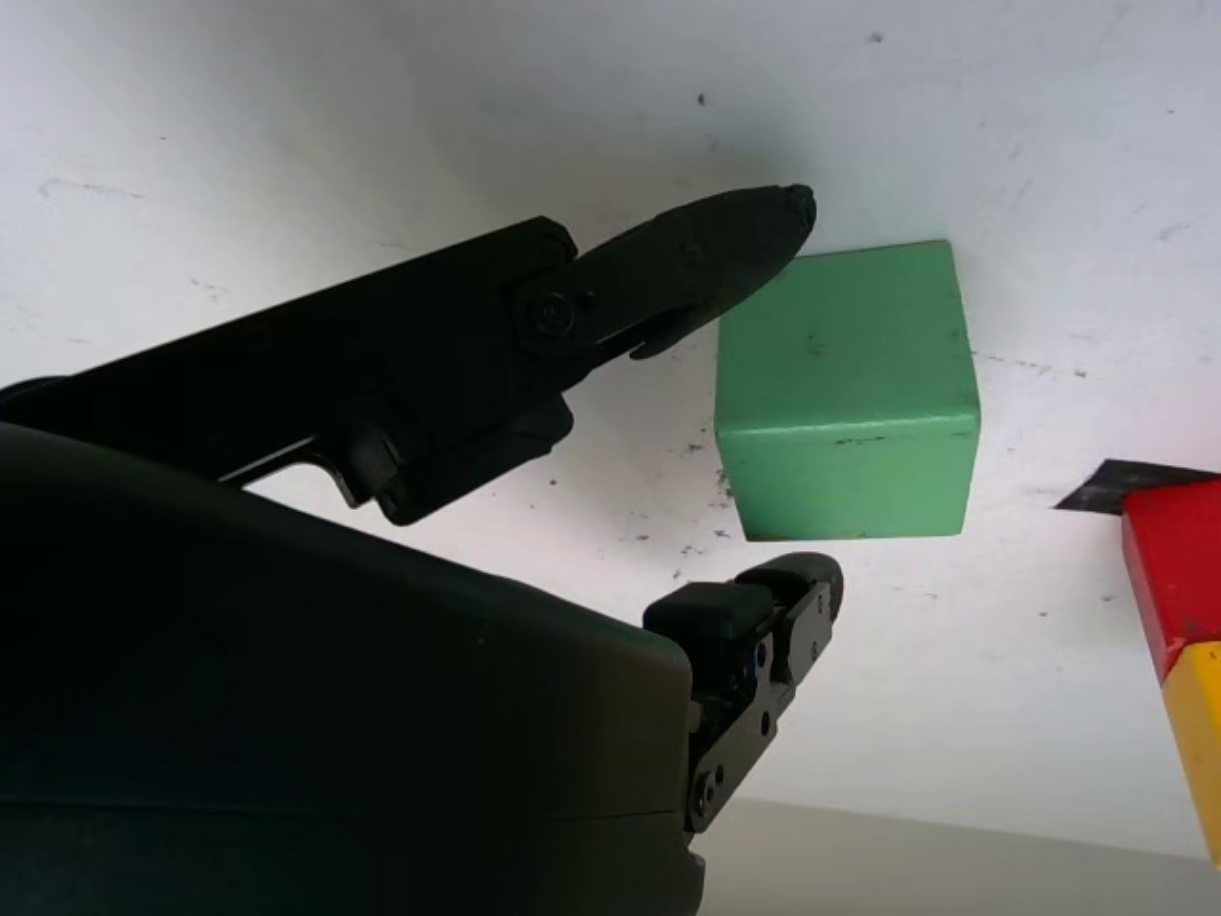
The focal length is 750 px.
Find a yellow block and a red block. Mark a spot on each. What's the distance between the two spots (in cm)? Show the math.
Yellow block: at (1193, 682), depth: about 19.6 cm
Red block: at (1172, 525), depth: about 21.4 cm
Offset in the image plane: about 4.0 cm
Depth offset = 21.4 - 19.6 = 1.8 cm
Straight-line distance = sqrt(offset in the image plane^2 + depth offset^2) = sqrt(4.0^2 + 1.8^2) = 4.4 cm
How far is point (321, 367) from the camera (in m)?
0.077
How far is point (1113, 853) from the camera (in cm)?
71.9
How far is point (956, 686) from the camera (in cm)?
38.4
